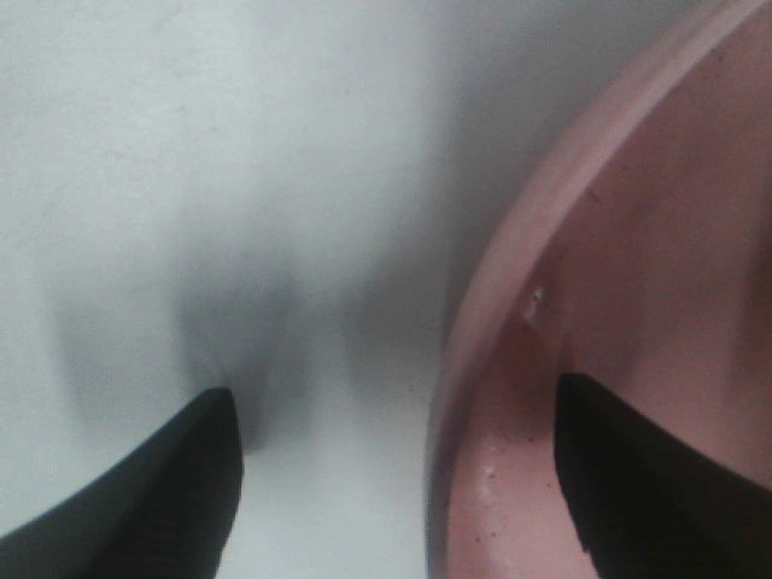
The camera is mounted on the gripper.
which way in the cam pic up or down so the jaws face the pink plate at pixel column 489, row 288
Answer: up
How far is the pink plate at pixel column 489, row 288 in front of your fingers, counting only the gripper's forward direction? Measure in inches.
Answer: approximately 0.3 in
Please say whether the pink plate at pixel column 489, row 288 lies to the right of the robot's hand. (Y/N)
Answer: Y
